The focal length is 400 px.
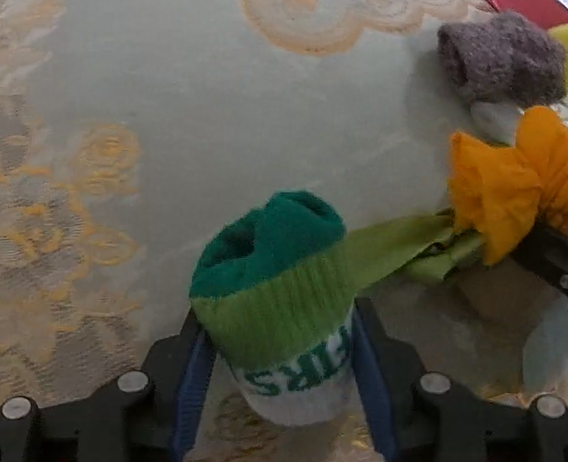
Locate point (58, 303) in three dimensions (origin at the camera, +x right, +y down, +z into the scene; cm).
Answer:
(-8.6, 2.9, 13.4)

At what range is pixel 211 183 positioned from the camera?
16.2cm

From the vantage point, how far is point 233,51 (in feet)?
0.615

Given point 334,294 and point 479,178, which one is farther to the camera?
point 479,178

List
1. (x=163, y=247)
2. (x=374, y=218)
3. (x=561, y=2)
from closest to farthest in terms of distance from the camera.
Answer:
(x=163, y=247) < (x=374, y=218) < (x=561, y=2)

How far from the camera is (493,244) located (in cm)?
12.3

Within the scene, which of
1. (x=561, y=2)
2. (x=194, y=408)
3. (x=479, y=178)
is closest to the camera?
(x=194, y=408)

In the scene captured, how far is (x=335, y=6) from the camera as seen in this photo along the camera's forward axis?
0.215 metres

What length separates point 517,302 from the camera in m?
0.160

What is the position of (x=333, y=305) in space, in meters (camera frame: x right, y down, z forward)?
(0.012, 0.019, 0.099)

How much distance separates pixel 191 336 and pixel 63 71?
0.152m

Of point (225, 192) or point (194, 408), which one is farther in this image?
point (225, 192)

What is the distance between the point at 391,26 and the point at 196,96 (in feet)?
0.441

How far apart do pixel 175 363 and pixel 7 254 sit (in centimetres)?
10.1

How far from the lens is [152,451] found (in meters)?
0.067

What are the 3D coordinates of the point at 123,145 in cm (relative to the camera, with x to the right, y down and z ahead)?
(-7.0, -3.7, 16.0)

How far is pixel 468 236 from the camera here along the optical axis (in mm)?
133

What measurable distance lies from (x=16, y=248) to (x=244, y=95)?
12.4 cm

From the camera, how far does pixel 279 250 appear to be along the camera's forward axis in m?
0.097

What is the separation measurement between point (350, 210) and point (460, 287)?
0.062 meters

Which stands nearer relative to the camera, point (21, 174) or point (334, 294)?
point (334, 294)

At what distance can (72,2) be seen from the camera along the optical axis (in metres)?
0.181

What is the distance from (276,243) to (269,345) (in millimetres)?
26
